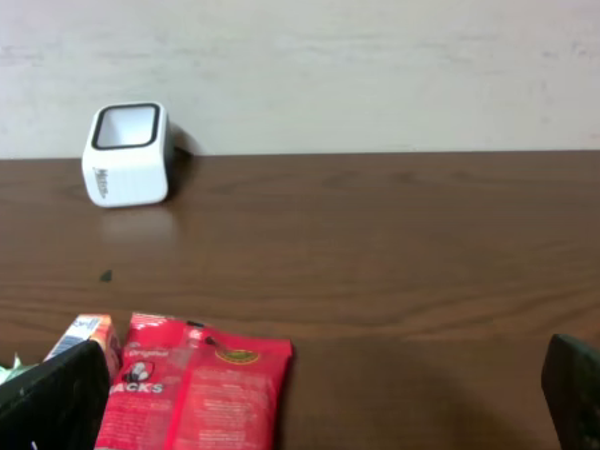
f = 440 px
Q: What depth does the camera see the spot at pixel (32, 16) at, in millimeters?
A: 545 mm or so.
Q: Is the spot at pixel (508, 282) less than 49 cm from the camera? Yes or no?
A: yes
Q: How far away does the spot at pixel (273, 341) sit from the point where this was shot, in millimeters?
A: Around 309 mm.
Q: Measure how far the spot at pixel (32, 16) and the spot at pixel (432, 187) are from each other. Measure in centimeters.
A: About 53.6 cm, straight-line.
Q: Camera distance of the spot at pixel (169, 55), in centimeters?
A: Somewhere near 55.8 cm.
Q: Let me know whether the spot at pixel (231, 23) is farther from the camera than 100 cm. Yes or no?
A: no
